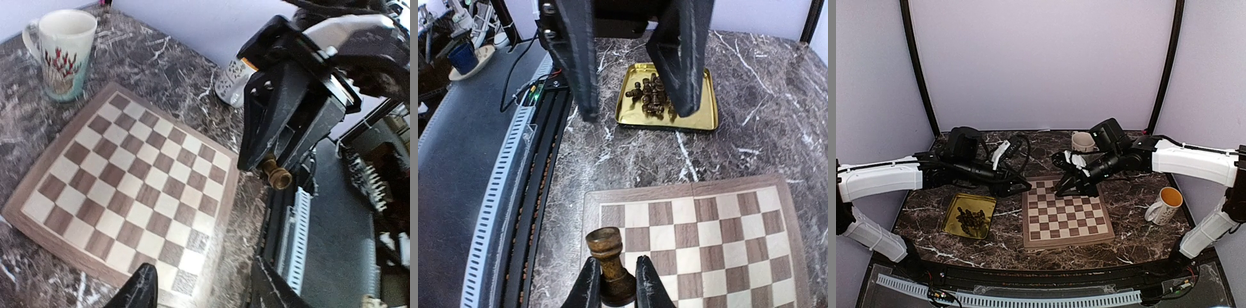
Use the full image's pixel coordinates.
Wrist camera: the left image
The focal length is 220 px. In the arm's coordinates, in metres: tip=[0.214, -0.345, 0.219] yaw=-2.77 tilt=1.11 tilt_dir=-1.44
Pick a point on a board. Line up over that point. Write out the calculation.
Board: pixel (129, 186)
Going straight down, the gripper lands at: (135, 284)
Offset right in the picture ≈ -0.027 m
Offset up in the picture ≈ 0.125 m
Picture right, in the arm's axes = (cos(yaw), sin(yaw)) = (cos(-2.77), sin(-2.77)) = (-0.932, -0.363)
Picture up, in the arm's axes = (-sin(yaw), cos(yaw)) = (0.363, -0.932)
Move = offset right * picture right + offset up * picture up = -0.027 * (-0.932, -0.363) + 0.125 * (0.363, -0.932) = (0.071, -0.107) m
New position = tip + move = (0.214, -0.345) + (0.071, -0.107) = (0.285, -0.452) m
Length of the move = sqrt(0.071^2 + (-0.107)^2) = 0.128 m
Lined up already (within 0.02 m)? 0.128 >= 0.02, so no
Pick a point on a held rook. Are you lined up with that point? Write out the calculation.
Held rook: pixel (279, 175)
Going straight down, the gripper lands at: (135, 284)
Offset right in the picture ≈ 0.045 m
Offset up in the picture ≈ 0.055 m
Picture right, in the arm's axes = (cos(yaw), sin(yaw)) = (cos(-2.77), sin(-2.77)) = (-0.932, -0.363)
Picture up, in the arm's axes = (-sin(yaw), cos(yaw)) = (0.363, -0.932)
Move = offset right * picture right + offset up * picture up = 0.045 * (-0.932, -0.363) + 0.055 * (0.363, -0.932) = (-0.022, -0.068) m
New position = tip + move = (0.214, -0.345) + (-0.022, -0.068) = (0.192, -0.413) m
Length of the move = sqrt((-0.022)^2 + (-0.068)^2) = 0.071 m
Lined up (within 0.02 m)? 0.071 >= 0.02, so no
